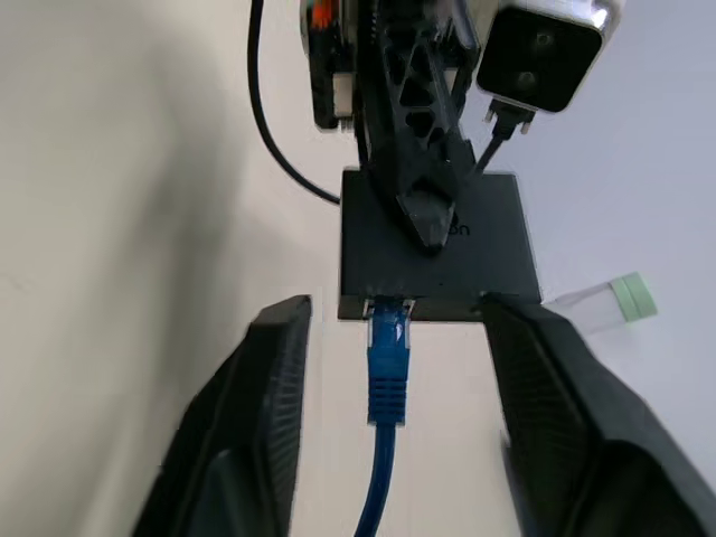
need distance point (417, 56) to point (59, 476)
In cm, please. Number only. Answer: 17.1
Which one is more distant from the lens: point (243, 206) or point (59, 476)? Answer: point (243, 206)
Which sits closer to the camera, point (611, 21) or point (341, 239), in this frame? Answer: point (341, 239)
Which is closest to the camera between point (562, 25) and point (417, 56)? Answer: point (417, 56)
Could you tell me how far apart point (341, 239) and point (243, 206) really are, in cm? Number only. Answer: 18.1
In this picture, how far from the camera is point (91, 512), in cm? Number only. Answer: 14.3
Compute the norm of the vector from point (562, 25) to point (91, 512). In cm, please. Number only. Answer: 23.4
